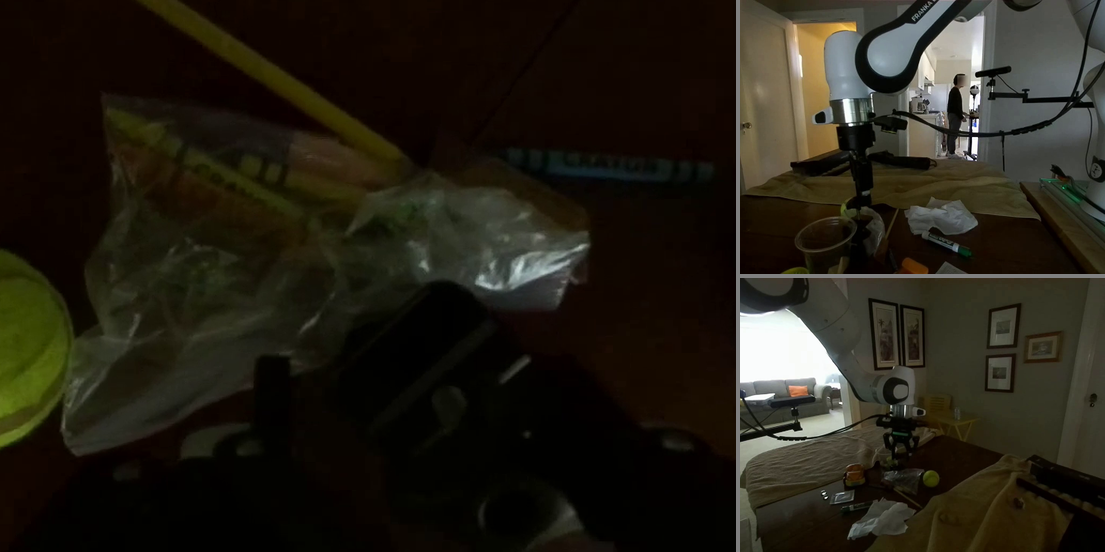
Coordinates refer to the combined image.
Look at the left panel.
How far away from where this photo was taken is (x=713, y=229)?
293 mm

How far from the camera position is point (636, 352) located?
0.985ft

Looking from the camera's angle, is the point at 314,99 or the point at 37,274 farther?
the point at 314,99

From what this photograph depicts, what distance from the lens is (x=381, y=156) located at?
261 mm

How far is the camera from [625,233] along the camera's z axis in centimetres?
28.8

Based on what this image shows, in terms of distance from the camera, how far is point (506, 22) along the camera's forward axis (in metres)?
0.263

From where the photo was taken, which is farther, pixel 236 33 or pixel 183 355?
pixel 236 33

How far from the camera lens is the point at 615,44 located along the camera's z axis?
0.271m

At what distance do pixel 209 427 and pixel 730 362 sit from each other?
0.635 feet

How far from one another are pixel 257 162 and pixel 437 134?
0.062 meters

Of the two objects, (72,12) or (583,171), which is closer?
(72,12)

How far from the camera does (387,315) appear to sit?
0.215 metres

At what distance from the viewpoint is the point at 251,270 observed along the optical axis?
0.221m

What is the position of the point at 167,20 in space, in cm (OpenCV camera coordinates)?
(-6.3, -8.1, 24.4)

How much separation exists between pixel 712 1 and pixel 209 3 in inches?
6.41

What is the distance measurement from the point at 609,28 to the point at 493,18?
0.039 m

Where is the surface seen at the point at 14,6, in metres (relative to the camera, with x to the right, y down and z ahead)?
(-0.110, -0.084, 0.236)
